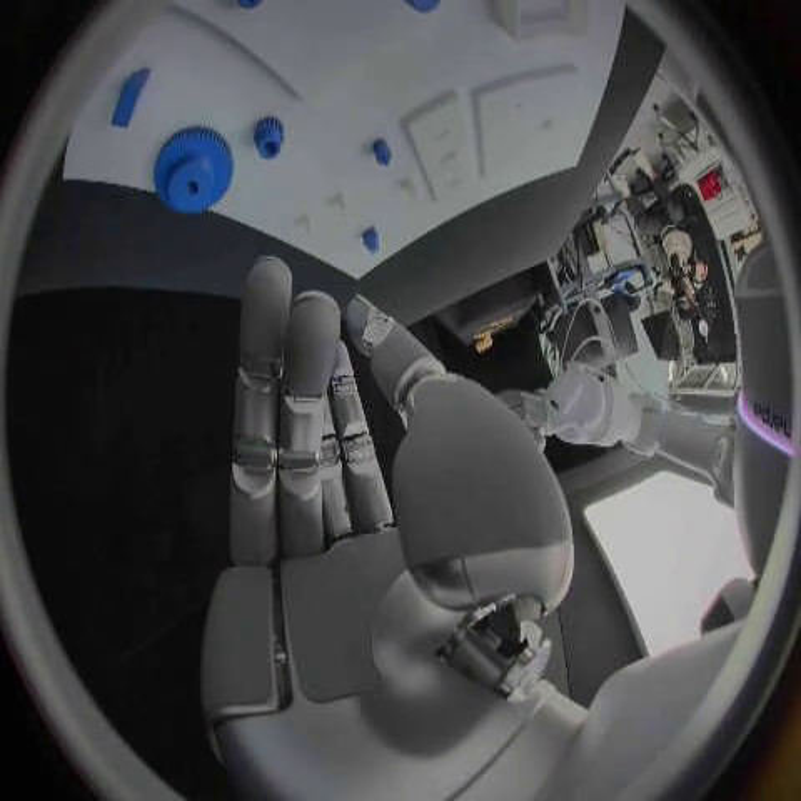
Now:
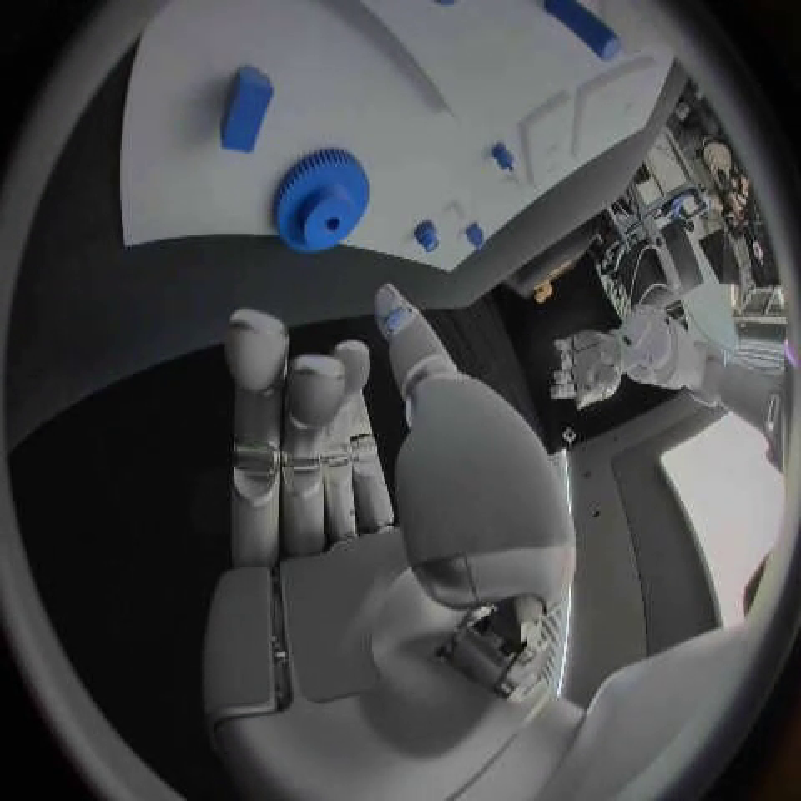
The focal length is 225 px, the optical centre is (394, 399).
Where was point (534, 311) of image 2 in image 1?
[473, 359]
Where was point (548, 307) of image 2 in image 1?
[484, 360]
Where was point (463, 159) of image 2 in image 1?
[338, 150]
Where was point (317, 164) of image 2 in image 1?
[186, 137]
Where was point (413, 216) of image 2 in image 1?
[295, 203]
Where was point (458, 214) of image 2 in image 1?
[346, 211]
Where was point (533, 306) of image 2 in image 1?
[472, 354]
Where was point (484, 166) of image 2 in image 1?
[365, 162]
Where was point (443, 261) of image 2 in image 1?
[344, 264]
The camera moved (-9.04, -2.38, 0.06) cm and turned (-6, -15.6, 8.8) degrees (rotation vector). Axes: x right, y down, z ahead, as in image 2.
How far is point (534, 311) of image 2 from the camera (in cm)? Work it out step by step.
Match in image 1: (473, 359)
Lens distortion: too large to triangulate
Depth ≈ 234.0 cm
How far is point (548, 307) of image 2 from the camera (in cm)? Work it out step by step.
Match in image 1: (484, 360)
Lens distortion: too large to triangulate
Depth ≈ 226.4 cm
